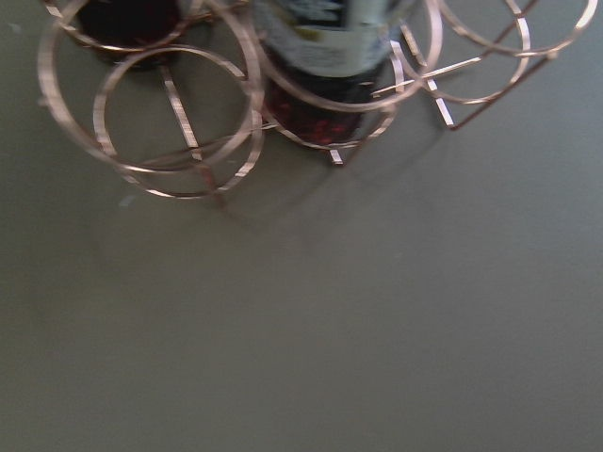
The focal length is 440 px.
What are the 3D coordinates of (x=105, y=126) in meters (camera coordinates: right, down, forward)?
(-0.133, -0.069, 0.296)

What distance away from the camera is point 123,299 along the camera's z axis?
0.286 metres

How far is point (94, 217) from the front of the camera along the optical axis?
29.0cm

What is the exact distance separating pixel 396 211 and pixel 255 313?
0.123 metres

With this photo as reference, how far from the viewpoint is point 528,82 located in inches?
13.59

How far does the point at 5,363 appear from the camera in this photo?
0.272 m

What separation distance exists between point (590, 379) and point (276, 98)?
0.300 m

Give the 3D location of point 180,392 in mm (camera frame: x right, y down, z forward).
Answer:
(-78, 106, 283)

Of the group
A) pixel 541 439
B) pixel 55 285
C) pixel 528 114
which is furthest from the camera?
pixel 528 114

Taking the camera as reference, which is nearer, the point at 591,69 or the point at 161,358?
the point at 161,358

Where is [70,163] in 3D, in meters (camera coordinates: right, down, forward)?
(-0.155, -0.044, 0.293)

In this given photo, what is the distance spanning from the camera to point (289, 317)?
29.8 centimetres

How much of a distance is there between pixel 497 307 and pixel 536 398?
7.0 cm

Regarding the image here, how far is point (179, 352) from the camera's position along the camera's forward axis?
286 mm

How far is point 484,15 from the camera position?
348mm

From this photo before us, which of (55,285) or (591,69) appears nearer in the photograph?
(55,285)

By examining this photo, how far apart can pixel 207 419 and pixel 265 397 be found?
39 millimetres

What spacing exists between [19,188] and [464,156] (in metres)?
0.312

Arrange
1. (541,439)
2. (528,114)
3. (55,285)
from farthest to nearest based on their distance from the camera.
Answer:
(528,114) → (541,439) → (55,285)

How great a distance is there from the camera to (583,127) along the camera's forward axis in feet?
1.135

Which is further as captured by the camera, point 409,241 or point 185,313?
point 409,241

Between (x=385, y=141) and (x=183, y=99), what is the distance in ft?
0.487

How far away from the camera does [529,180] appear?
334mm
